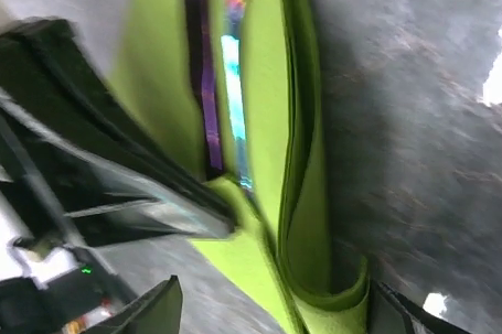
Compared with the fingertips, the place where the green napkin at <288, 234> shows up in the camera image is higher.
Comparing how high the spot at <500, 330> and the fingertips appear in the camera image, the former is lower.
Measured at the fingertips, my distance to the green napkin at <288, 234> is 2.1 cm.
